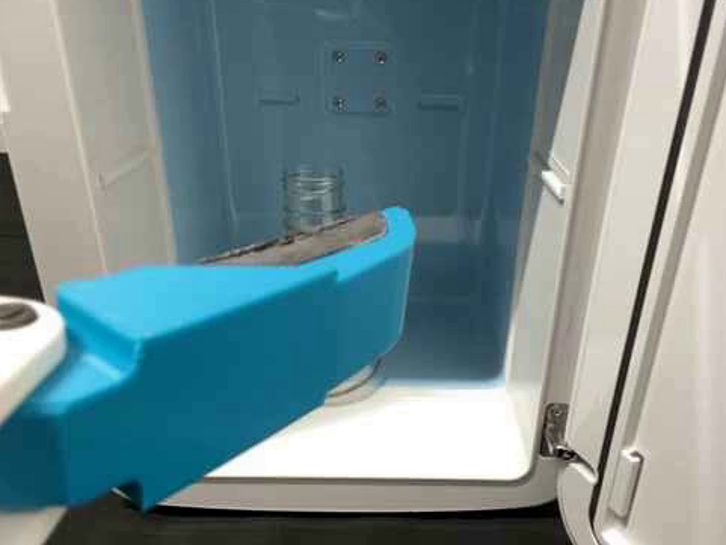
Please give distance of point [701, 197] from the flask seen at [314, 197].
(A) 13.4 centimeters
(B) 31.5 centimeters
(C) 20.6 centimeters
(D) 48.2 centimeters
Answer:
C
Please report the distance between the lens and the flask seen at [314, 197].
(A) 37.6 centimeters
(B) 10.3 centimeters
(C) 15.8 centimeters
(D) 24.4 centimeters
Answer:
A
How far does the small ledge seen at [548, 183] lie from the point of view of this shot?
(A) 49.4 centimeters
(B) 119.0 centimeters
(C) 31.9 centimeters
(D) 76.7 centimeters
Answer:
C
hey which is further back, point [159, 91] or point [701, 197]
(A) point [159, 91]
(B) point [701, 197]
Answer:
A
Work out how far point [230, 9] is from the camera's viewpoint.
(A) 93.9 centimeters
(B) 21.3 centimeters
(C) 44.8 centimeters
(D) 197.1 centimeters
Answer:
C
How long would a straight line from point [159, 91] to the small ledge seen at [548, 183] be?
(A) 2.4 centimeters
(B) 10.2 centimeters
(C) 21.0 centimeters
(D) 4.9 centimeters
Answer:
C
